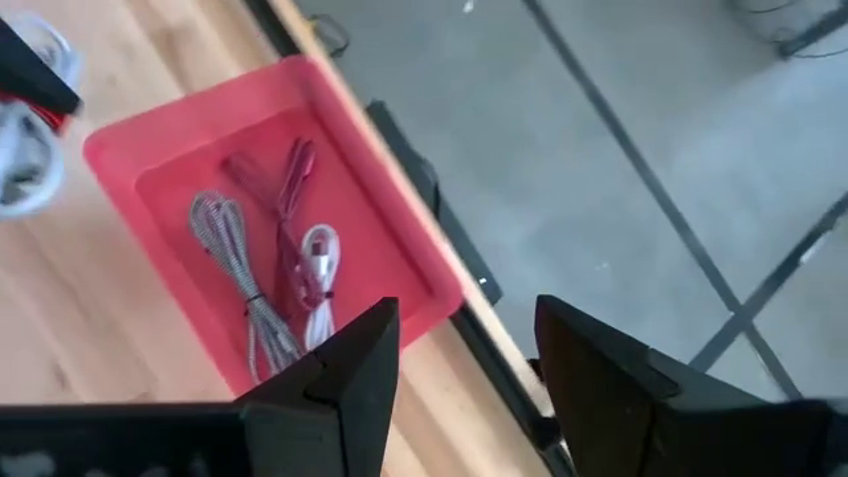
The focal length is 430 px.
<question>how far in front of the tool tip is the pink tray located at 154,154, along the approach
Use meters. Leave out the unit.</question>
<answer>0.269</answer>
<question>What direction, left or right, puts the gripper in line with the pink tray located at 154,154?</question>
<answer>left</answer>
